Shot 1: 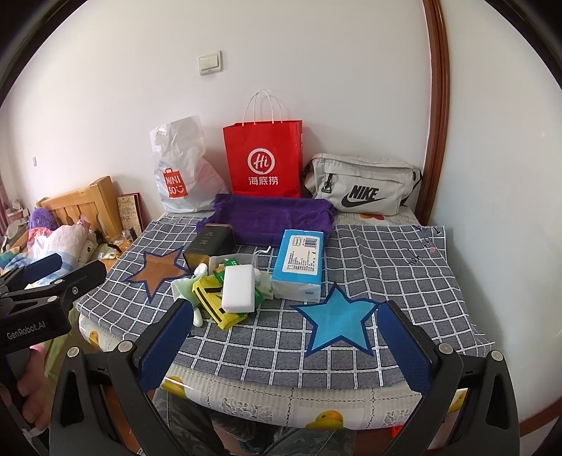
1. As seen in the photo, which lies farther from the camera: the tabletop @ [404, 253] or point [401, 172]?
Point [401, 172] is further.
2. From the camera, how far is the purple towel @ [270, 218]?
Looks like 65.2 cm.
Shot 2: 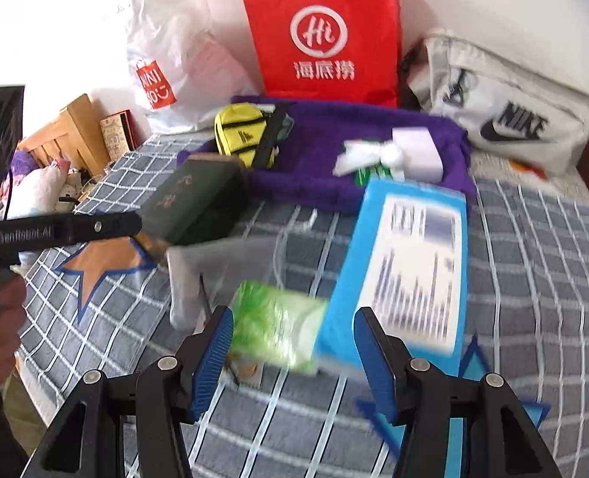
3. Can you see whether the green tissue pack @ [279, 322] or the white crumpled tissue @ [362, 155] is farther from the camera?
I think the white crumpled tissue.
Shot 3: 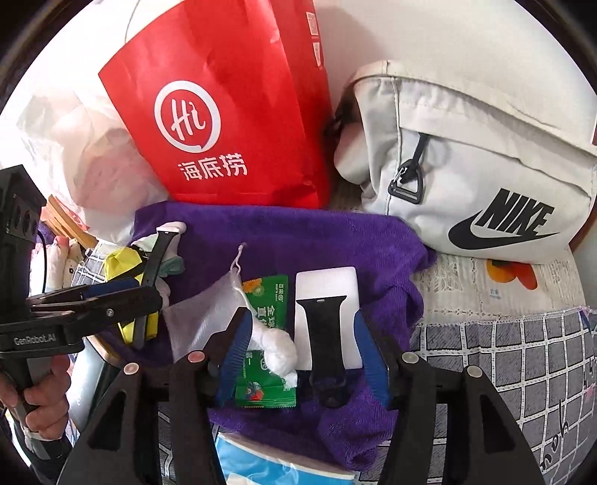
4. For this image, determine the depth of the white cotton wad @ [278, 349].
Estimated at 15.2 cm.
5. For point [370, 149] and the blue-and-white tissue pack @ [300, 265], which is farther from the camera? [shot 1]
That's point [370, 149].
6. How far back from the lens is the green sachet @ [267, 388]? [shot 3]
Depth: 16.3 cm.
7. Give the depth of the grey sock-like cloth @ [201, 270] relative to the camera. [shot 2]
Approximately 21.5 cm.
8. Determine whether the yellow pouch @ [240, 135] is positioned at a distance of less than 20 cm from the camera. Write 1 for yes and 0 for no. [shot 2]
0
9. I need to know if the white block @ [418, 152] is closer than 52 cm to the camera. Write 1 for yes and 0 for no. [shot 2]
1
